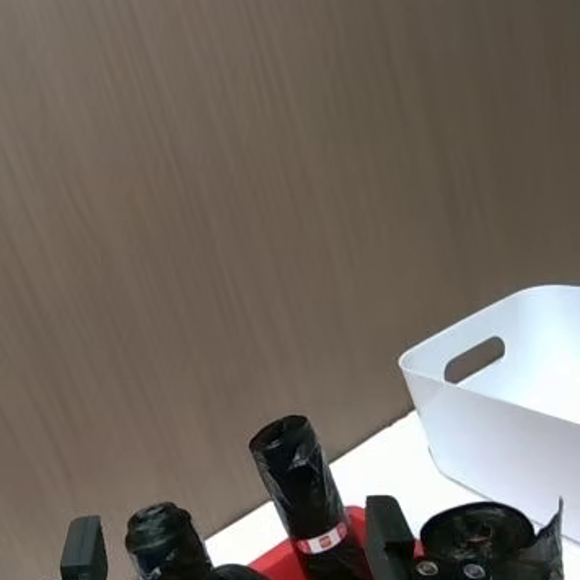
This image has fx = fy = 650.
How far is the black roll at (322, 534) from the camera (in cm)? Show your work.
Real span ≈ 3.7 cm
Edge pixels: (295, 546), (348, 523)
Span in the image = √((348 - 295)² + (546 - 523)²) = 58 px
Depth = focal length × real span / span in the image = 650 × 3.7 / 58 = 41.5 cm
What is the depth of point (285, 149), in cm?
60.1
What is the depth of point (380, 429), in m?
0.696
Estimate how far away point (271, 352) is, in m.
0.624
